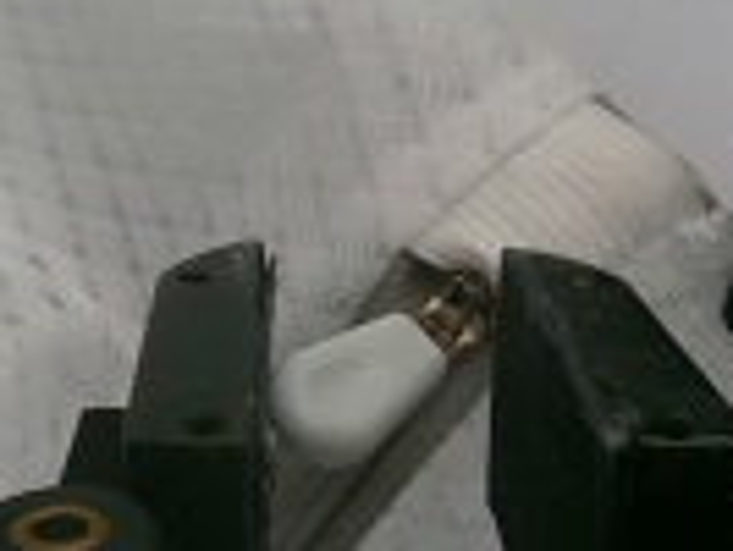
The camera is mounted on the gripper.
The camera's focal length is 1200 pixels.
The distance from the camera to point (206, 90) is 7in.
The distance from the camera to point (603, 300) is 4in.
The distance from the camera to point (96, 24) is 7in.
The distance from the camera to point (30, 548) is 3in.
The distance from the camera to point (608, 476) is 3in.
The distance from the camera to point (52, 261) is 6in.
